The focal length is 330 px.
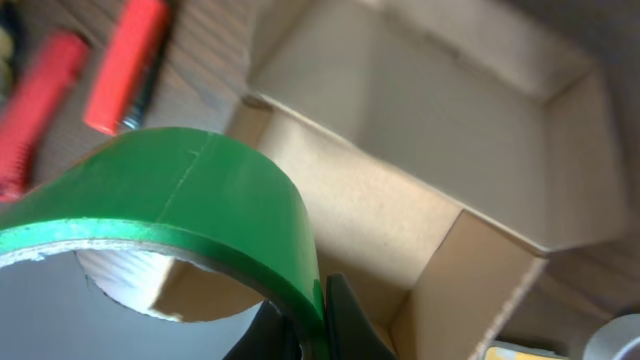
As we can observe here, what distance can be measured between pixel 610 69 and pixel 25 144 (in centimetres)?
47.6

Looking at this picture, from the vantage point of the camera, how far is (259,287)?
0.218 feet

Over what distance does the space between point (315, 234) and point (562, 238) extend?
175mm

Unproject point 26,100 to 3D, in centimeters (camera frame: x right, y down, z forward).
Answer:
(-22.9, -6.2, 24.9)

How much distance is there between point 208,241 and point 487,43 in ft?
0.91

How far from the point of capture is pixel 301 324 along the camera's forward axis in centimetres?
7.1

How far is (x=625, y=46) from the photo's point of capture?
0.860ft

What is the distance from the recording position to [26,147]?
25.6cm

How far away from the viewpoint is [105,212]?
6.1 centimetres

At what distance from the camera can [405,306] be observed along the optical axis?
0.957ft

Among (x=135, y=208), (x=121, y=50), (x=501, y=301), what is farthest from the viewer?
(x=121, y=50)

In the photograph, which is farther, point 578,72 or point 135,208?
point 578,72

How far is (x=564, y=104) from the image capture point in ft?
0.88

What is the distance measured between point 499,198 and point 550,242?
38 mm

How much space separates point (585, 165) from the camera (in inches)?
10.95

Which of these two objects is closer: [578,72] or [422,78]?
[422,78]

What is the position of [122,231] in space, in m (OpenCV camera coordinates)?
(-0.037, 0.009, 0.060)

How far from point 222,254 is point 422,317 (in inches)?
9.32

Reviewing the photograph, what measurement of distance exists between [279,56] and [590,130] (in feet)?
0.89

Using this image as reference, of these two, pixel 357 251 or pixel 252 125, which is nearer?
pixel 252 125

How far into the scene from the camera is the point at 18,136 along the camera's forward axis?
0.25 meters

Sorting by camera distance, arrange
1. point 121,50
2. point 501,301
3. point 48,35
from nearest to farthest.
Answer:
point 501,301
point 121,50
point 48,35

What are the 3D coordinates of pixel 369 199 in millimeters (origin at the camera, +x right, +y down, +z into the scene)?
(42, 16, 280)
